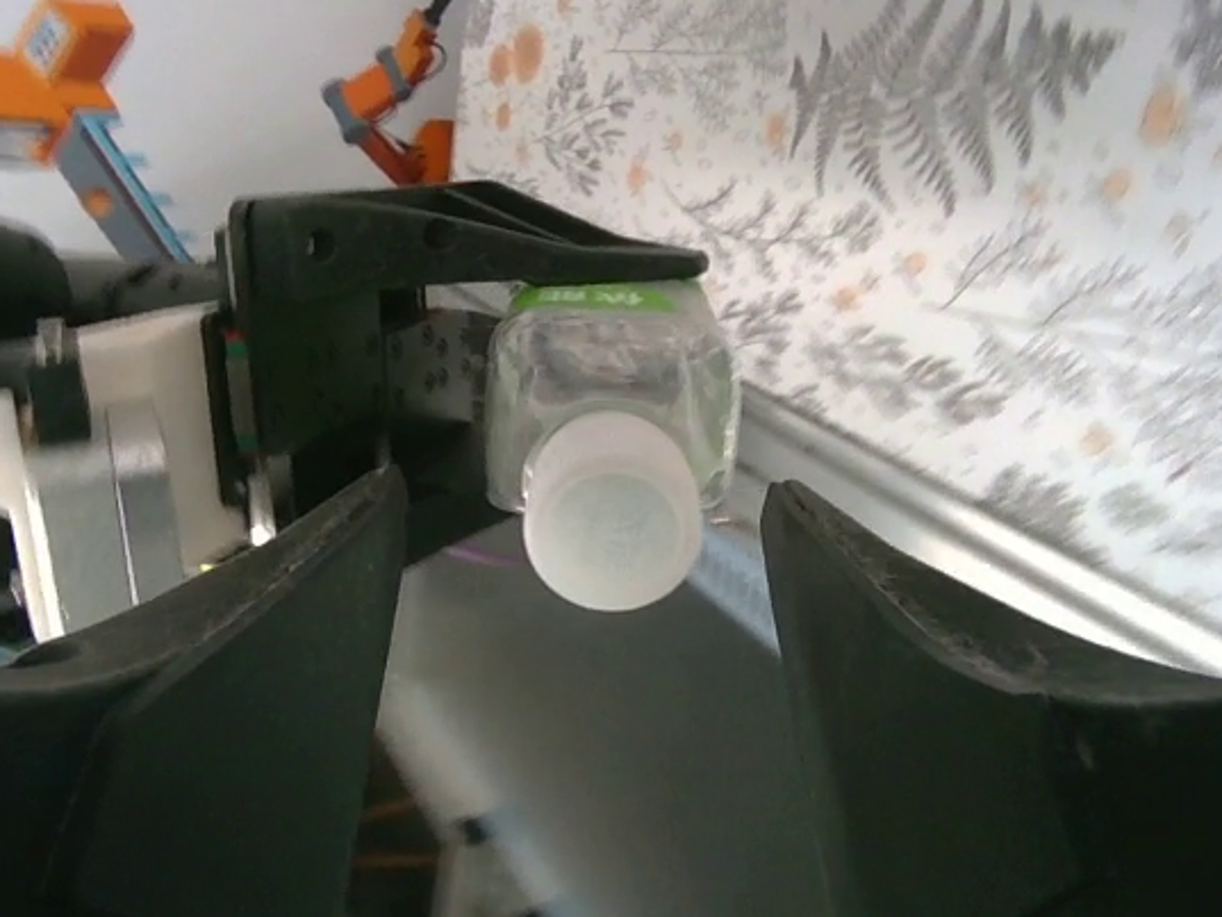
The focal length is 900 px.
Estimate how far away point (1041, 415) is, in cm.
35.8
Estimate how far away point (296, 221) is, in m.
0.194
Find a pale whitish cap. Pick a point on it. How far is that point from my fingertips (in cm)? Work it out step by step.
Where the fingertips would meet: pixel (583, 494), depth ≈ 14.9 cm
Pale whitish cap: pixel (613, 513), depth ≈ 15.6 cm
Ahead = object depth - fingertip depth = 15.6 - 14.9 = 0.7 cm
Right of the fingertips ≈ 0.5 cm
Down from the fingertips ≈ 0.4 cm
Distance = √(ahead² + right² + down²) = √(0.7² + 0.5² + 0.4²) = 0.9 cm
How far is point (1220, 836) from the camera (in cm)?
4.5
